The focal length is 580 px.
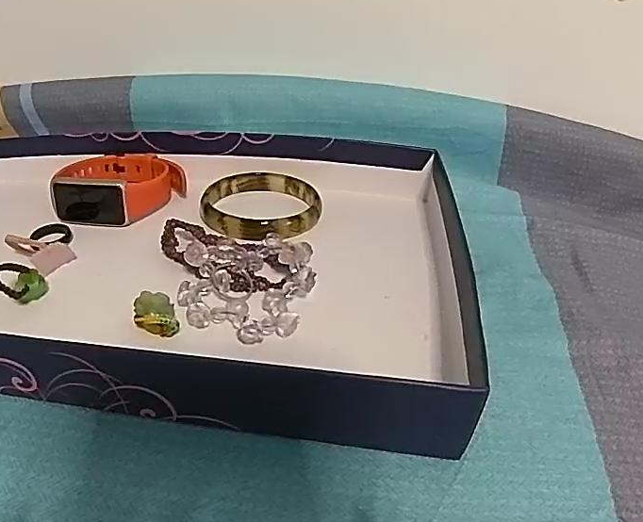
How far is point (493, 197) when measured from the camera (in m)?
0.332

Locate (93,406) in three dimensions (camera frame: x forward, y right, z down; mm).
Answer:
(180, -77, 48)

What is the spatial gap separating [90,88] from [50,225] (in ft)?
0.515

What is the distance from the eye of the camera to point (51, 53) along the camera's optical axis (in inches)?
15.33

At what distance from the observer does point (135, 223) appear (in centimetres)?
28.5

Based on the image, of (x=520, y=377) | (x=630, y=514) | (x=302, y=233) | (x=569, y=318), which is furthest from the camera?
(x=302, y=233)

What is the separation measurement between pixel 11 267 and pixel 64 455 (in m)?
0.104

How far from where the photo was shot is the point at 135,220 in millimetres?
286

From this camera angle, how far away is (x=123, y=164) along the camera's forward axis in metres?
0.323

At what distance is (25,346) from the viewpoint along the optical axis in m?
0.166

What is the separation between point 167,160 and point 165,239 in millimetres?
71

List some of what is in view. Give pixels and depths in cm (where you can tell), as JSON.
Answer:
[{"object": "shallow dark blue box", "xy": [121, 384], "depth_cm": 17.2}, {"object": "brown-green bangle", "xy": [259, 205]}, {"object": "orange smartwatch", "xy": [111, 191], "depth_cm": 27.4}]

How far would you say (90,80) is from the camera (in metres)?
0.391

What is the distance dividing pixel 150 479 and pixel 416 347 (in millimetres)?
112

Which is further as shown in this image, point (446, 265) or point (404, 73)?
point (404, 73)

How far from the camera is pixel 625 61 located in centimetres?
35.1

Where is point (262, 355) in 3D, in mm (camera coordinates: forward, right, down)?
(209, -22, 35)

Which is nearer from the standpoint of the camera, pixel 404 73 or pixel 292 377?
pixel 292 377
